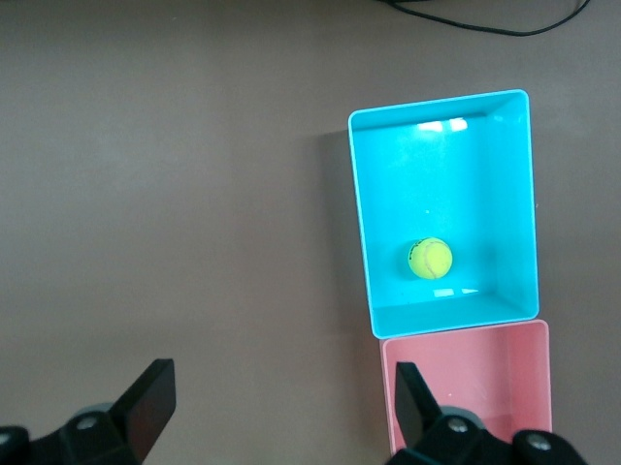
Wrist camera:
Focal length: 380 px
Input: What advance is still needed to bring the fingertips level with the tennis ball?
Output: 39.9 centimetres.
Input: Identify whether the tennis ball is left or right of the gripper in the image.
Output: Right.
